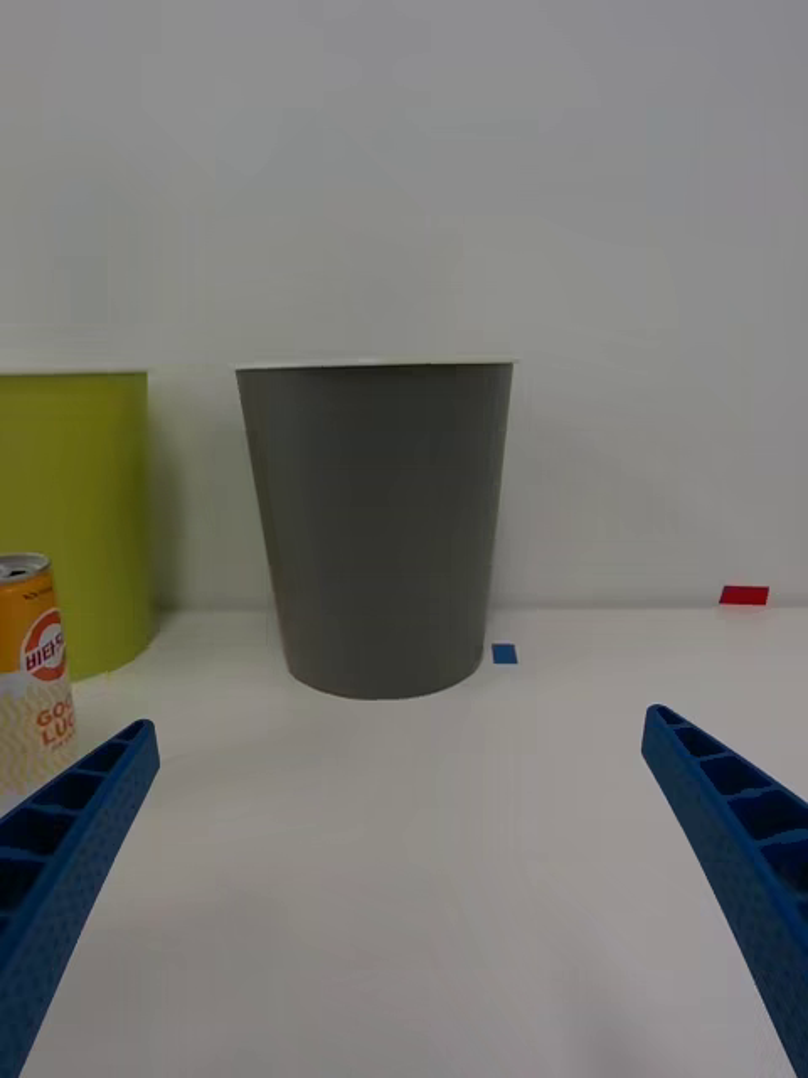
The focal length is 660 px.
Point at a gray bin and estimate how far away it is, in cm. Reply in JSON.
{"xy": [374, 521], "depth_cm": 41.9}
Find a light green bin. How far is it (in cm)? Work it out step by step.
Position in the image: (73, 506)
Opposite edges: (71, 374), (82, 677)
Size in pixels = sqrt((82 - 71)^2 + (677 - 374)^2) = 303 px
Real size ≈ 22.5 cm
Depth = focal length * real size / size in pixels = 660 * 22.5 / 303 = 49.0 cm
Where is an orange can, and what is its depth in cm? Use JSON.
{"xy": [31, 674], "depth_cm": 31.9}
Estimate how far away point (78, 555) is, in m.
0.48
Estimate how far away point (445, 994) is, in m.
0.24
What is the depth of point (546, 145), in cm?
52.0
